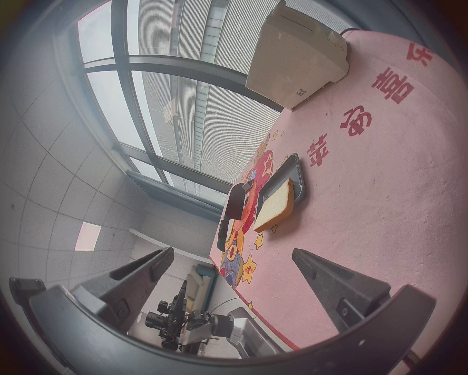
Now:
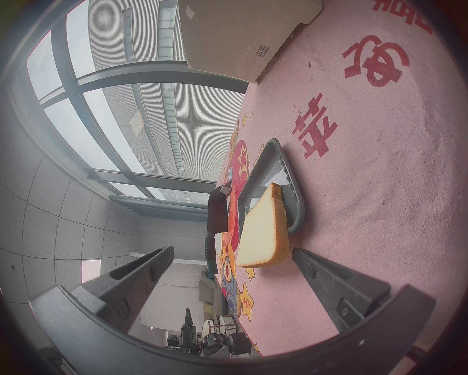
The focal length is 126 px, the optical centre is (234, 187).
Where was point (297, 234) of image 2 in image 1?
[299, 205]
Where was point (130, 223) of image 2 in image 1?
[138, 201]
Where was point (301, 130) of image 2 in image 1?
[312, 151]
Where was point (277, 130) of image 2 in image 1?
[299, 148]
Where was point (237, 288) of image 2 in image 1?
[241, 261]
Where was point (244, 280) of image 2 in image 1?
[250, 252]
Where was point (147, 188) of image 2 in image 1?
[164, 173]
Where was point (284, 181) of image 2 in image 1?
[296, 179]
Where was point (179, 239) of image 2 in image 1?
[179, 229]
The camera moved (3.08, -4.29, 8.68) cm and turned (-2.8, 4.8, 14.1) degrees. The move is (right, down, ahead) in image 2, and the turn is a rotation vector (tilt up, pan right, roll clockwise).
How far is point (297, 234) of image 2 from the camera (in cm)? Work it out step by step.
Match in image 1: (299, 205)
Lens distortion: too large to triangulate
Depth by eye ≈ 9.8 cm
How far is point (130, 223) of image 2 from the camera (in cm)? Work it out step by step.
Match in image 1: (138, 201)
Lens distortion: too large to triangulate
Depth by eye ≈ 279.0 cm
